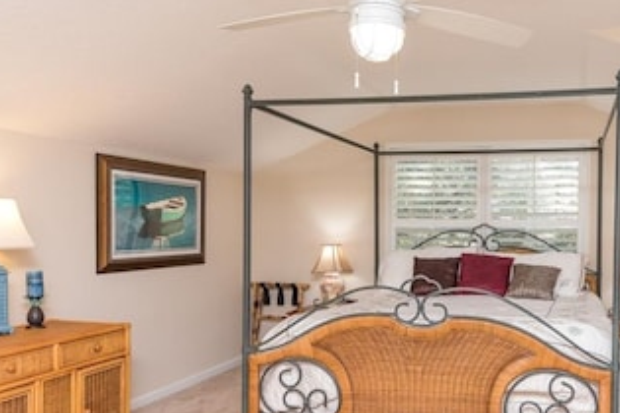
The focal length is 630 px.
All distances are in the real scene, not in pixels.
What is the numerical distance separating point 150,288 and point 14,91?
1.97 m

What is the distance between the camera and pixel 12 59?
3.21 m

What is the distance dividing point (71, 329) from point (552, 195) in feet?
12.7

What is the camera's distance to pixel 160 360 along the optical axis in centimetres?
512

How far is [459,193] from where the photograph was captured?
18.5ft

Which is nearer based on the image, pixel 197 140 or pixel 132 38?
pixel 132 38

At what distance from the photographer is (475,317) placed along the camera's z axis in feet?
10.4

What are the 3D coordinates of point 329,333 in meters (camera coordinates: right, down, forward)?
(0.12, 0.69, 3.43)

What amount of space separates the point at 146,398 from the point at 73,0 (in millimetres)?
3051

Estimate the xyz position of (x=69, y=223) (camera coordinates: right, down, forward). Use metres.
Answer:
(-1.49, 0.12, 4.35)

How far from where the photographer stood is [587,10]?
297 cm

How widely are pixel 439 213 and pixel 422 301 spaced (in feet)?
8.36

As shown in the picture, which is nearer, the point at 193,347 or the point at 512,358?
the point at 512,358

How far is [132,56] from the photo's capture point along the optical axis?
3.53 meters

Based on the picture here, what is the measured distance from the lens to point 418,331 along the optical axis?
323 cm

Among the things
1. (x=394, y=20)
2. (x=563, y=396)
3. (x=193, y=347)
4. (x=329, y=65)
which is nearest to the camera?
(x=394, y=20)

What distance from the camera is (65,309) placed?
14.1ft

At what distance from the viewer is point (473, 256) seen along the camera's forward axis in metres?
4.89

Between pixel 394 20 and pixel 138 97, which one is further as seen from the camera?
pixel 138 97

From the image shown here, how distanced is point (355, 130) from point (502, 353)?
3.32 metres

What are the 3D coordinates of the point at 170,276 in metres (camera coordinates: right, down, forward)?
(-1.07, 0.57, 5.27)

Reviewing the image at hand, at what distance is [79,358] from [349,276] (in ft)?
9.51

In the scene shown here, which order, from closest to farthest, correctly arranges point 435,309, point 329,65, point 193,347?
1. point 435,309
2. point 329,65
3. point 193,347
